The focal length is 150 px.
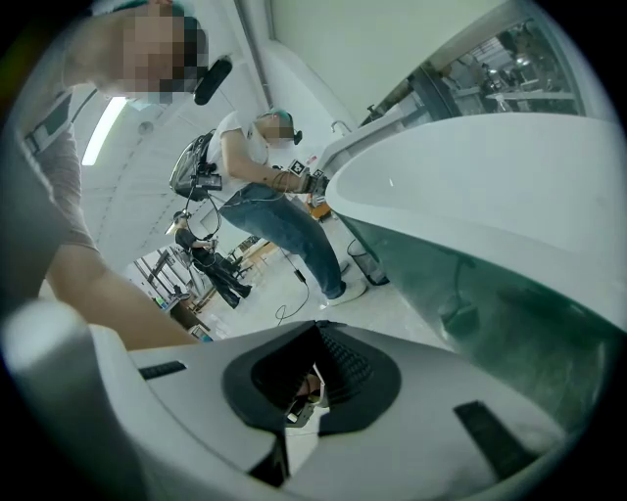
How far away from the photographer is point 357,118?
111.6 centimetres

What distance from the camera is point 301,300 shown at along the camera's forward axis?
49.43 inches

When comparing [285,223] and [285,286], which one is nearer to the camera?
[285,223]

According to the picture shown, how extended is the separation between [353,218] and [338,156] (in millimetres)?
600

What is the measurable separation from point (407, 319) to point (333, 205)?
635 millimetres

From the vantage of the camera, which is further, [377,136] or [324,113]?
[324,113]

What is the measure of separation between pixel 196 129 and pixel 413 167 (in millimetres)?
3403

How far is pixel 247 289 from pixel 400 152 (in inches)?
104.70

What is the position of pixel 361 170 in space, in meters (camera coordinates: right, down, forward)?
(0.164, -0.264, 0.455)

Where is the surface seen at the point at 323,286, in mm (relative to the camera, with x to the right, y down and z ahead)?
(67, 242, 932)

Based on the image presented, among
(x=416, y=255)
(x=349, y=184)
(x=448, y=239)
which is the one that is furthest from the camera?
(x=349, y=184)

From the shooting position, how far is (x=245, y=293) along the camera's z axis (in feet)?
7.710

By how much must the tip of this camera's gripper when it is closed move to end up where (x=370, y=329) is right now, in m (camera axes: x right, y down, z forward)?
(0.292, 0.348, 0.549)

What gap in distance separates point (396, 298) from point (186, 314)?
287.4 centimetres

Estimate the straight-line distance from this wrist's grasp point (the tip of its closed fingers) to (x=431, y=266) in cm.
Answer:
12.9

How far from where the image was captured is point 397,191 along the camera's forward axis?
46.6 cm

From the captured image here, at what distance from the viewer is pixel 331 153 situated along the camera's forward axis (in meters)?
0.612

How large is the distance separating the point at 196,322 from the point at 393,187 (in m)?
3.017

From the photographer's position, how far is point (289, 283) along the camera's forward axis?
67.28 inches

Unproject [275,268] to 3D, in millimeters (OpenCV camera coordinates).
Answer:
(-672, 359, 2589)

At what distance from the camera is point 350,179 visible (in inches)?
16.20

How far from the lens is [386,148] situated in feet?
1.602

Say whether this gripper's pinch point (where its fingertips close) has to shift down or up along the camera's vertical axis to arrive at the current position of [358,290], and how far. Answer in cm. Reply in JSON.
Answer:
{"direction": "down", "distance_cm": 21.8}

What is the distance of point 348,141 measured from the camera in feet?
1.955

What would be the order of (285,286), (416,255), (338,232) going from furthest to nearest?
(338,232)
(285,286)
(416,255)

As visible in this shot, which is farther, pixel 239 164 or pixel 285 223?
pixel 285 223

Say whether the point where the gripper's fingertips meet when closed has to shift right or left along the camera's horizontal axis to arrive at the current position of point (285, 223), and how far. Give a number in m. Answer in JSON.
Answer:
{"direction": "left", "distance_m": 0.133}
